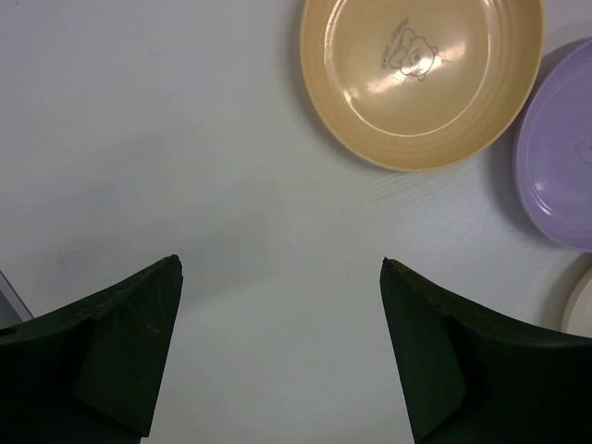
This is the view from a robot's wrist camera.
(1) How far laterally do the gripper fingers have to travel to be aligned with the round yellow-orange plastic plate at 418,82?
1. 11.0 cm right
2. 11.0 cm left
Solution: 1
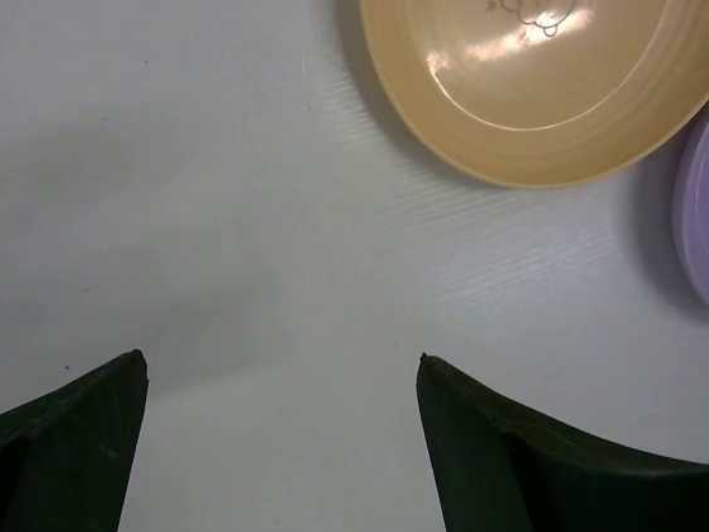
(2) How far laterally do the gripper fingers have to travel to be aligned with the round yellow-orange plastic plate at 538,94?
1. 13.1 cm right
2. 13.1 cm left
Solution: 1
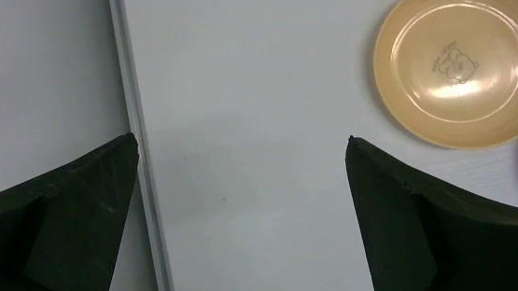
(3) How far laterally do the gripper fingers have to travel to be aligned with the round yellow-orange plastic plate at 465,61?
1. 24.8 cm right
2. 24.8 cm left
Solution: 1
